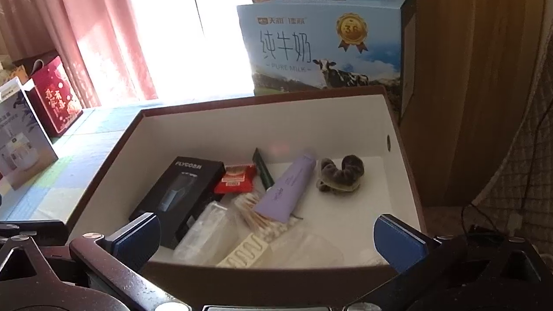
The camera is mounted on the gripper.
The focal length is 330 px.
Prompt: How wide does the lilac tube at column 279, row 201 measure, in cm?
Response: around 3.6 cm

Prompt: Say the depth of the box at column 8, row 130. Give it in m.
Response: around 0.506 m

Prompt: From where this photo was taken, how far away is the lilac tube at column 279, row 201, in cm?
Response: around 39.5 cm

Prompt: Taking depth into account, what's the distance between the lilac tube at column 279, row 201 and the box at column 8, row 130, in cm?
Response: around 54.9 cm

